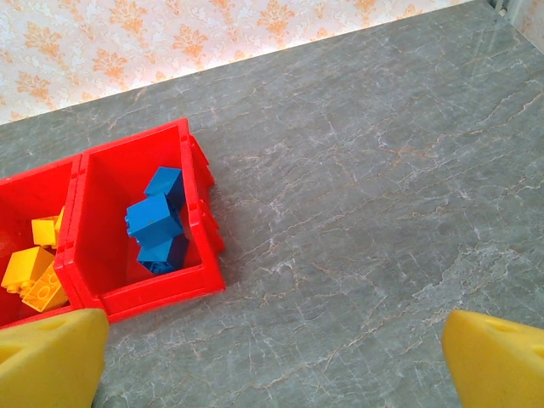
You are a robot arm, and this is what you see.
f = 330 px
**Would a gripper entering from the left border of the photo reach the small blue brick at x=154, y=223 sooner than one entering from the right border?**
Yes.

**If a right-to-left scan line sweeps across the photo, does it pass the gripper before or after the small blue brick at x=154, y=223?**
Before.

